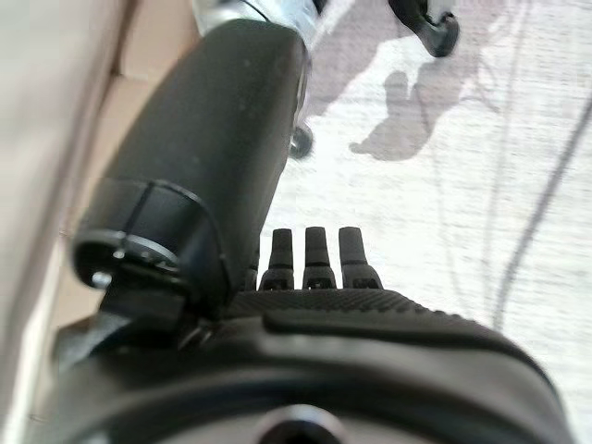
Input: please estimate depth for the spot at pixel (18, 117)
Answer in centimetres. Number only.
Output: 29.6
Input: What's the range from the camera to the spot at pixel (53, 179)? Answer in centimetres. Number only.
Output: 34.4
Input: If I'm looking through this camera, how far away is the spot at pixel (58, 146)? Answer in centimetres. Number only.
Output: 33.9
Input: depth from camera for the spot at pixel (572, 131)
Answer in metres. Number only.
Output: 0.518
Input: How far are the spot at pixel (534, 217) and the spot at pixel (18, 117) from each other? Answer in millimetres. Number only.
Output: 795
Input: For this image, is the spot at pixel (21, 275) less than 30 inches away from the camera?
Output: Yes
